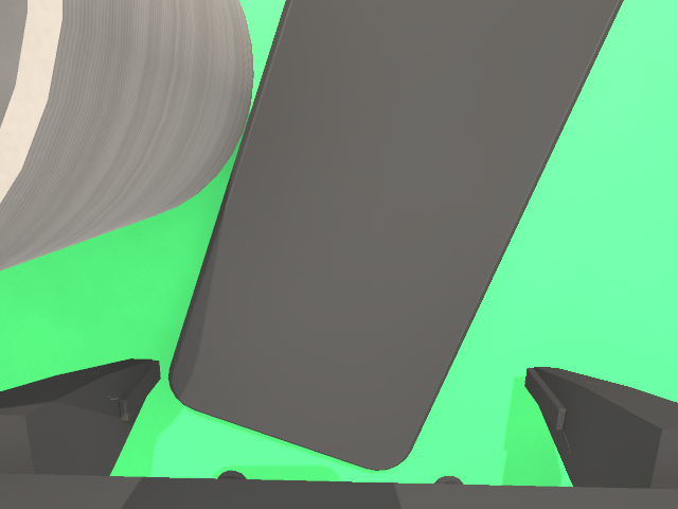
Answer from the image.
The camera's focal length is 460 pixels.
The phone at pixel (375, 211) lies at roughly 0.116 meters from the camera.
From where the picture was taken, the point at (664, 31) is about 0.113 meters away.
The camera sees the point at (180, 325) at a depth of 0.132 meters.
The range from the camera to the point at (460, 335) is 0.123 meters.
The distance from the camera to the point at (305, 467) is 0.142 meters.
